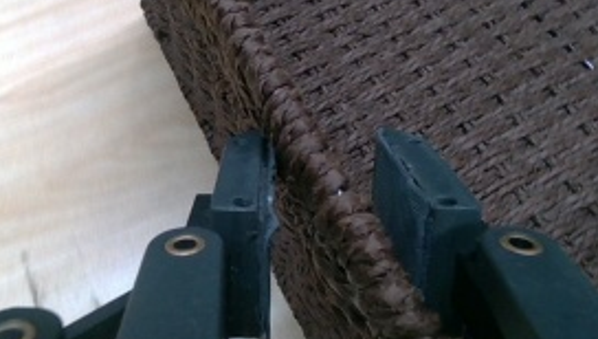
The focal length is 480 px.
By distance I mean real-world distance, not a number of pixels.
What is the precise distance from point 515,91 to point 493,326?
0.173 meters

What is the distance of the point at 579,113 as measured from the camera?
8.35 inches

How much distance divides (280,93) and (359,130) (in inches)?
4.44

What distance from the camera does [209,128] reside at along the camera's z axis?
0.192 metres

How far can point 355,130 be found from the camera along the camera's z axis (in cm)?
20.0

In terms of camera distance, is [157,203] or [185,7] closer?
[185,7]

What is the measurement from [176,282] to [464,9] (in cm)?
21.8

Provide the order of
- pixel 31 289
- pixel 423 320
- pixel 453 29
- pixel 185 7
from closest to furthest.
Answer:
pixel 423 320 < pixel 185 7 < pixel 31 289 < pixel 453 29

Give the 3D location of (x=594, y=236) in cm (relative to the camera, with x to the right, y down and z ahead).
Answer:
(11.2, 2.5, 18.9)

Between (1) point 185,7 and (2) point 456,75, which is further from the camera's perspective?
(2) point 456,75

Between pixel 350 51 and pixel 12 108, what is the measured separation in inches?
6.32

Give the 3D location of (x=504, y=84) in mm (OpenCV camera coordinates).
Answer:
(91, -38, 215)

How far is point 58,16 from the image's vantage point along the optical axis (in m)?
0.240

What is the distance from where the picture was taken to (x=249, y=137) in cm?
9.5

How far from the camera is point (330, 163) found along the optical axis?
0.279ft

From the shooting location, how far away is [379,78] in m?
0.211

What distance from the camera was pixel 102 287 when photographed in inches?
7.24

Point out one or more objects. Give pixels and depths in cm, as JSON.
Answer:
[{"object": "basket wall", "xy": [489, 45], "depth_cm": 22.5}]
